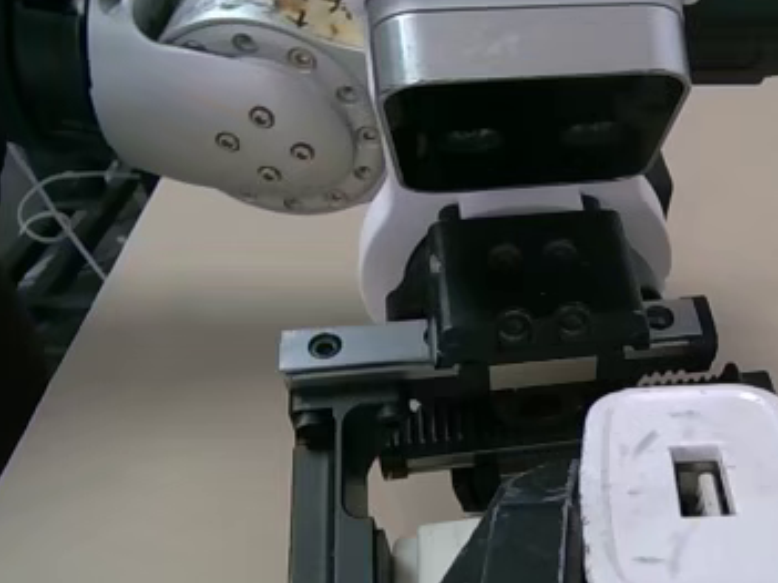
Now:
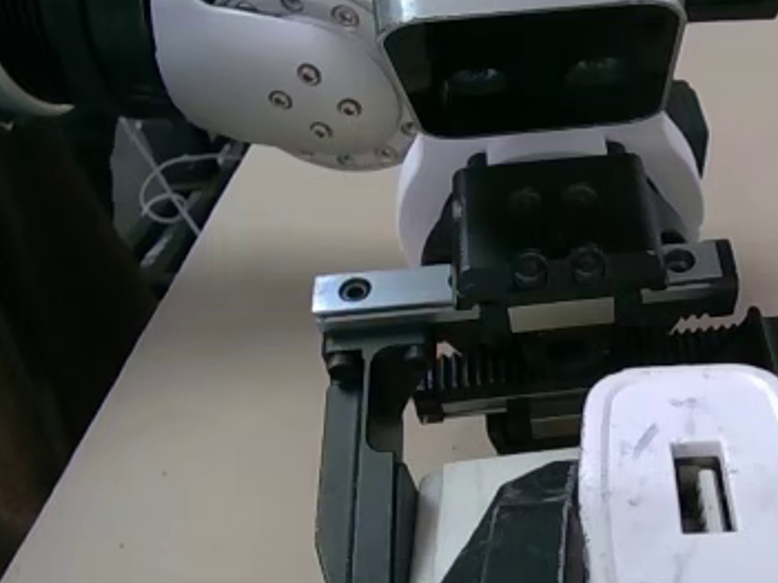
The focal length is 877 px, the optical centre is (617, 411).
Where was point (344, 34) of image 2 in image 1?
[300, 77]
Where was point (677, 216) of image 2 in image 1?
[650, 270]
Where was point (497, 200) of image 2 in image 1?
[475, 255]
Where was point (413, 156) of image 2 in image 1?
[381, 207]
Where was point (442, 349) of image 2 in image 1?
[411, 406]
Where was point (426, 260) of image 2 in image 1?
[395, 314]
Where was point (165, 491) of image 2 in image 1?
[87, 554]
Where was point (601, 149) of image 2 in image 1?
[578, 204]
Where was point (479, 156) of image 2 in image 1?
[451, 208]
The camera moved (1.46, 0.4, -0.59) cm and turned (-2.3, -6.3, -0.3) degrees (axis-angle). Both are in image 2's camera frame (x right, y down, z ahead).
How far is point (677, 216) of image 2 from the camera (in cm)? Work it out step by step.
Same point in image 1: (650, 270)
Lens distortion: small
Without the rotation = (650, 270) rotated by (2.3, 6.3, 0.3) degrees = (749, 232)
Parallax in x = 749 - 677 = 72 px
Pixels from centre = 749 - 617 = 132 px
Depth = (focal length * move right - pixels from centre * move ahead) / parallax = (877 * 1.46 - 132 * (-0.59)) / 72 = (1280.42 - (-77.88)) / 72 = 1358.3 / 72 = 18.9 cm
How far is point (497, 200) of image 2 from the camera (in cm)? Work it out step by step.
Same point in image 1: (475, 255)
Lens distortion: small
Without the rotation = (475, 255) rotated by (2.3, 6.3, 0.3) degrees = (573, 220)
Parallax in x = 573 - 497 = 76 px
Pixels from centre = 573 - 617 = -44 px
Depth = (focal length * move right - pixels from centre * move ahead) / parallax = (877 * 1.46 - (-44) * (-0.59)) / 76 = (1280.42 - 25.96) / 76 = 1254.46 / 76 = 16.5 cm
